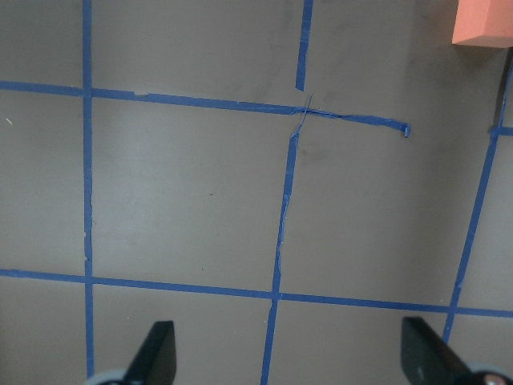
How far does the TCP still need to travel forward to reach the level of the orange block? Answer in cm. 23.0 centimetres
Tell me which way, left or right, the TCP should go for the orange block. Right
